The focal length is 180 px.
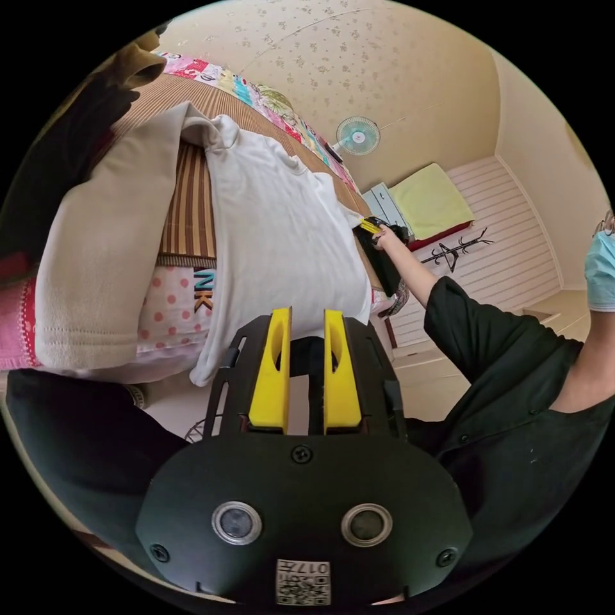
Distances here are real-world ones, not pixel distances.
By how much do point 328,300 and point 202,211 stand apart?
0.990ft

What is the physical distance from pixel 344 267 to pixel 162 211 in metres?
0.439

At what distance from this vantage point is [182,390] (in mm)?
676

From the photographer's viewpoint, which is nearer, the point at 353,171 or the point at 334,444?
the point at 334,444

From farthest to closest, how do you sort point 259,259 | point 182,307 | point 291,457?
point 259,259, point 182,307, point 291,457

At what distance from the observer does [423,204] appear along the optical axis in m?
2.002

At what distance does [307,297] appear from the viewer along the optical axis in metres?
0.345

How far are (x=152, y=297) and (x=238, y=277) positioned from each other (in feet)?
0.365

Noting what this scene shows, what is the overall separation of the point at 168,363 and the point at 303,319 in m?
0.254

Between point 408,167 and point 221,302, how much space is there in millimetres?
3137

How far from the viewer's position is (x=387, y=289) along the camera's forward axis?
87.3 cm

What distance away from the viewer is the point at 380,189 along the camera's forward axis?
7.214ft

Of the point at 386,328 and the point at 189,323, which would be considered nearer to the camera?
the point at 189,323

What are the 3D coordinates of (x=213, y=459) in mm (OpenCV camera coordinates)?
(-31, 47, 41)

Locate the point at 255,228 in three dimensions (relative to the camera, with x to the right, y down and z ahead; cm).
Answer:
(-9.0, -13.9, 26.8)

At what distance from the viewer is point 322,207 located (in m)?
0.535

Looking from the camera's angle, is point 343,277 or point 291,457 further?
point 343,277

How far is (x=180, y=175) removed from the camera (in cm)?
18.6

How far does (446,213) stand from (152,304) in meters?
2.995

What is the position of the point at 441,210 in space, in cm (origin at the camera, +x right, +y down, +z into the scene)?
(182.9, -143.4, 187.3)

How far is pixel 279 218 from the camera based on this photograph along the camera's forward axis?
1.089 feet

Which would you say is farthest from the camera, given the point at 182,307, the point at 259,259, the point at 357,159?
the point at 357,159

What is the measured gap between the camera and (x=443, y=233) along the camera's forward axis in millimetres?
2005
